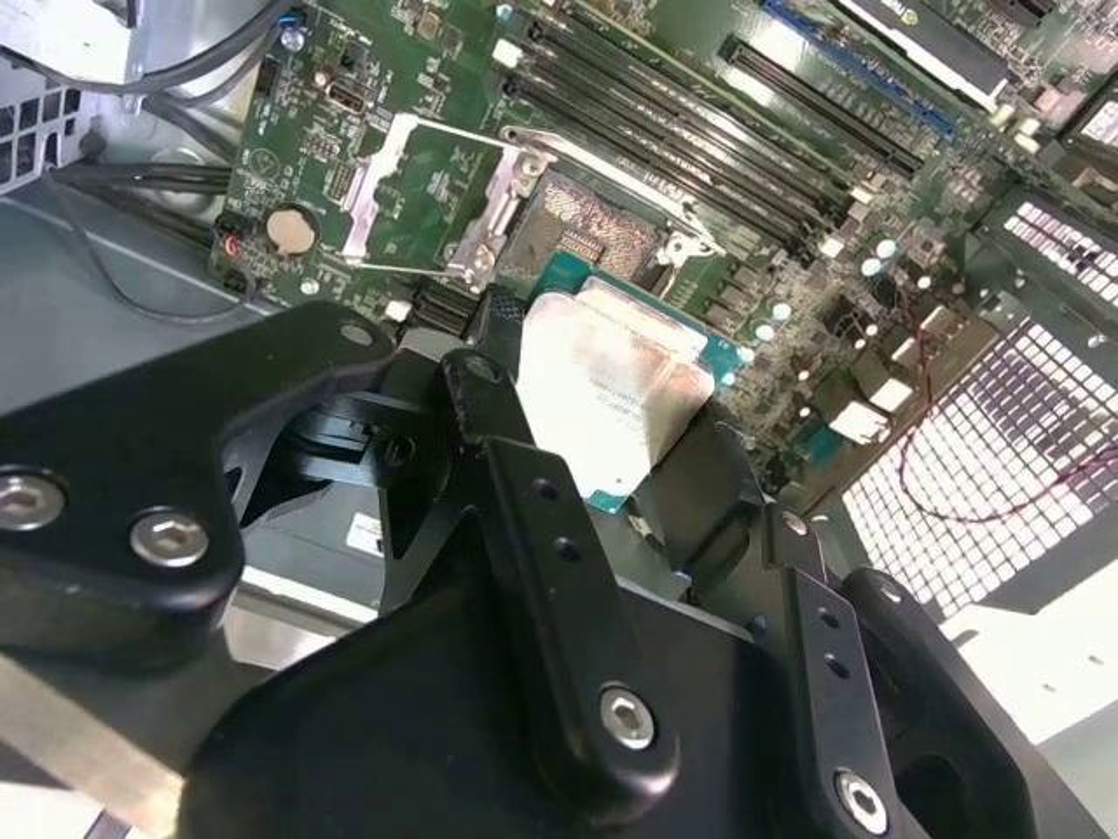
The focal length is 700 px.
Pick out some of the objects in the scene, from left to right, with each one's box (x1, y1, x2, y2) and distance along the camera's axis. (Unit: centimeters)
- black cable: [17, 0, 293, 94]; 21.7 cm
- black cable: [141, 96, 236, 161]; 28.5 cm
- black cable: [157, 24, 283, 108]; 28.3 cm
- green computer motherboard: [225, 0, 1118, 477]; 28.0 cm
- black RAM slot: [508, 73, 805, 255]; 26.4 cm
- black RAM slot: [529, 26, 849, 218]; 27.6 cm
- black RAM slot: [536, 58, 825, 227]; 26.0 cm
- black RAM slot: [536, 10, 849, 201]; 26.2 cm
- black RAM slot: [721, 37, 922, 178]; 25.0 cm
- red wire: [898, 288, 1118, 524]; 22.4 cm

